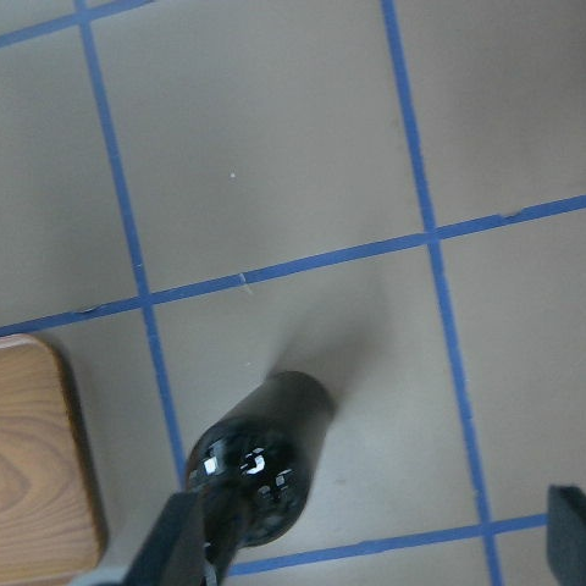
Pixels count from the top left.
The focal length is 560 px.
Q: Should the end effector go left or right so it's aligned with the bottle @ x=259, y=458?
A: Left
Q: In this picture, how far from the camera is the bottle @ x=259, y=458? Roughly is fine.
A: Approximately 299 millimetres
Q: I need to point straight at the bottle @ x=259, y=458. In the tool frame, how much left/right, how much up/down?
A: Left 49 millimetres, down 42 millimetres
